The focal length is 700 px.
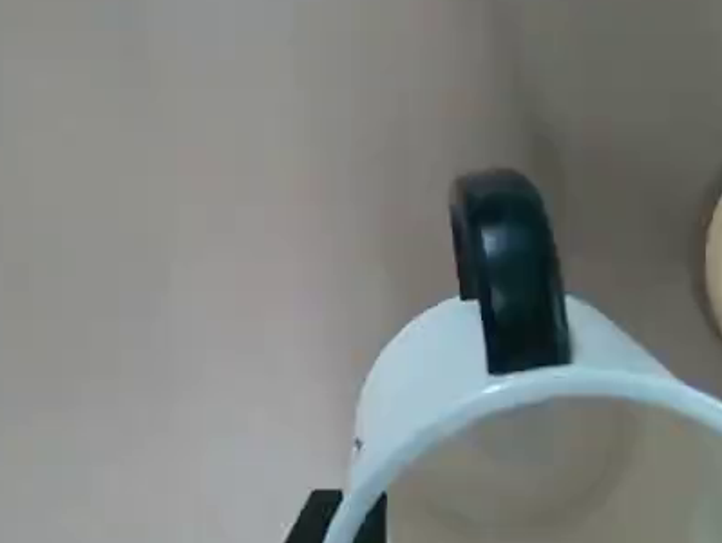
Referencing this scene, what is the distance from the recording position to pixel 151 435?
1.235 feet

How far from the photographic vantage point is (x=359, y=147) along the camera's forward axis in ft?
1.246

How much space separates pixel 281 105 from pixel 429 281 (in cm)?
12.4

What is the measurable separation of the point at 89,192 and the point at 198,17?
0.372 ft

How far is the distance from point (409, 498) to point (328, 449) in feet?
0.586

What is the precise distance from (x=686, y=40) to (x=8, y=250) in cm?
38.3

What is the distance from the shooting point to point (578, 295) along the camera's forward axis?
363 mm

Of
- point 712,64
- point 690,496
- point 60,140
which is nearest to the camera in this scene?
point 690,496

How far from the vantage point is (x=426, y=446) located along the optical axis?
11.8cm

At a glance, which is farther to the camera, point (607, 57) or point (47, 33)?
point (47, 33)

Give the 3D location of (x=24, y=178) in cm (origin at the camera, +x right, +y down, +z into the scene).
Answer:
(-18.5, -5.1, 39.4)

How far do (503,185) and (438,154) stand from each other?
25.0 cm

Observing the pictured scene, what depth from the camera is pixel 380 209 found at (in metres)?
0.376

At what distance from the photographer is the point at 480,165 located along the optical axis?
0.373 m

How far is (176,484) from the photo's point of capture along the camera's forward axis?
373mm

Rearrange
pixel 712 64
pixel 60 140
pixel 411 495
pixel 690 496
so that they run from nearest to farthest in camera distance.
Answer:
pixel 690 496 → pixel 411 495 → pixel 712 64 → pixel 60 140

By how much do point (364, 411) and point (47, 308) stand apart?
0.284 meters

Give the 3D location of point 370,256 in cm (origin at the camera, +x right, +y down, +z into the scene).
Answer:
(0.5, -0.8, 37.4)

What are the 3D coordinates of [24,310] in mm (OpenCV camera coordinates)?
(-184, 22, 388)

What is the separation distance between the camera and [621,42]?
1.220 feet

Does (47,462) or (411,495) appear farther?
(47,462)

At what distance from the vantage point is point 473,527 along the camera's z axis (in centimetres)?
19.4

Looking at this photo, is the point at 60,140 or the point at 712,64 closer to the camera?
the point at 712,64
